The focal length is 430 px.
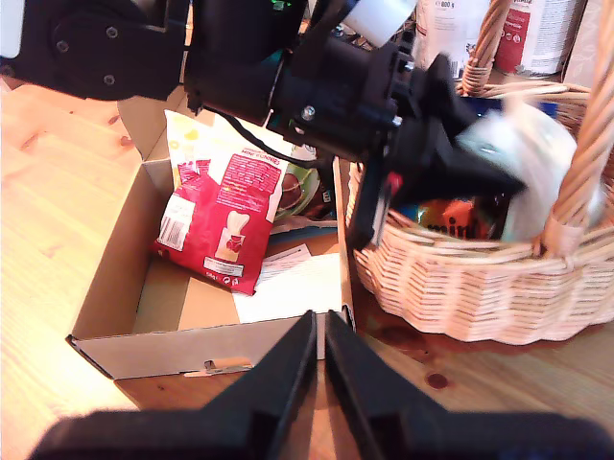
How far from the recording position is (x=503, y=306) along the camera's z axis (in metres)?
0.27

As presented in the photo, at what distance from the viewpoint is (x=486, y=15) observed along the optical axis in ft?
0.98

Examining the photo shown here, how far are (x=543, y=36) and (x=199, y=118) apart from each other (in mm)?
417

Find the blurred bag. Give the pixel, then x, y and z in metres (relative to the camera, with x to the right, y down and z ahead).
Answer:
(527, 158), at (0.124, -0.043, 0.254)

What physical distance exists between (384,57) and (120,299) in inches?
11.06

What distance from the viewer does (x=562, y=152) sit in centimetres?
25.1

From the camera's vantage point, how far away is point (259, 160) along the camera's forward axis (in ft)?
1.27

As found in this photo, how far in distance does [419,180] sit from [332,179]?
18.2 centimetres

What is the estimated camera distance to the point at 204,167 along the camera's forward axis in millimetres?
398

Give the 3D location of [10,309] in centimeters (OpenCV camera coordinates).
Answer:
(-28.9, 7.3, 41.5)

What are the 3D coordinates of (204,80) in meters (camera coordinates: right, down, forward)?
(-0.056, -0.079, 0.225)

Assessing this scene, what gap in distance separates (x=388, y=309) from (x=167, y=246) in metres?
0.21

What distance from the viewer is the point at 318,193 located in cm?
41.9

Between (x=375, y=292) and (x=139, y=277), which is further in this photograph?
(x=139, y=277)

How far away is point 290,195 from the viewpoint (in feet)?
1.31

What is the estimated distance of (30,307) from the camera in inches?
16.29

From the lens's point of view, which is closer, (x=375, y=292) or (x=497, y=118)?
(x=497, y=118)

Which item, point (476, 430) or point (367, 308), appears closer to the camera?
point (476, 430)
